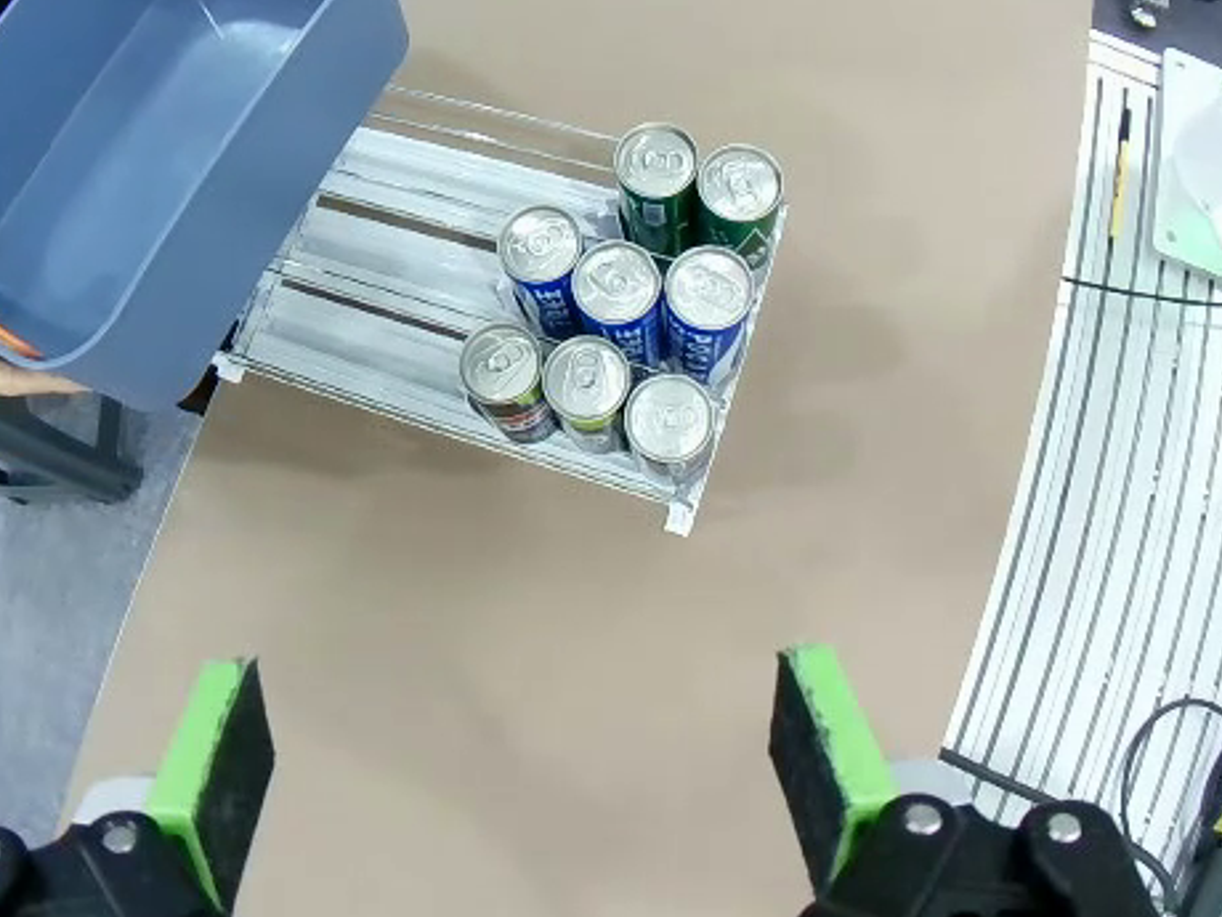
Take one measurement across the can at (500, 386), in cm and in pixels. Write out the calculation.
True span ≈ 4.4 cm
Opposite edges: (467, 393), (540, 378)
Apparent span = √((540 − 467)² + (393 − 378)²) = 75 px
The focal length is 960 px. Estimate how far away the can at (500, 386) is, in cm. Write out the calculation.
Distance from the camera = focal length × true span / apparent span = 960 × 4.4 / 75 = 56.3 cm
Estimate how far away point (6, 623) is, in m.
1.645
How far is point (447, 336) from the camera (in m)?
0.705
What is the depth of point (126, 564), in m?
1.650
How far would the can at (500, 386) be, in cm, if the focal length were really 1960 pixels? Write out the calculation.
Distance from the camera = focal length × true span / apparent span = 1960 × 4.4 / 75 = 115.0 cm
